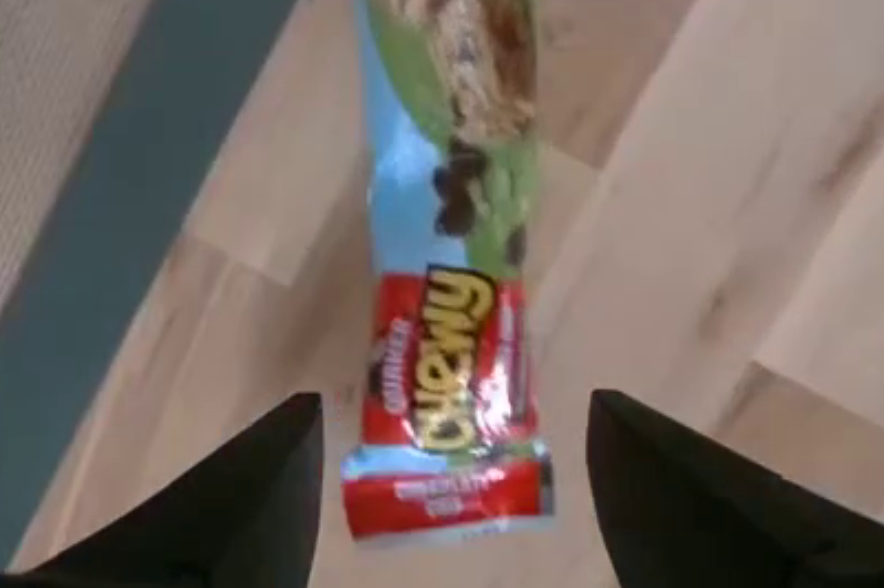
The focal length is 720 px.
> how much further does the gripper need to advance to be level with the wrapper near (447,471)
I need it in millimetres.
15 mm.
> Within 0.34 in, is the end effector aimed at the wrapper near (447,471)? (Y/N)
N.
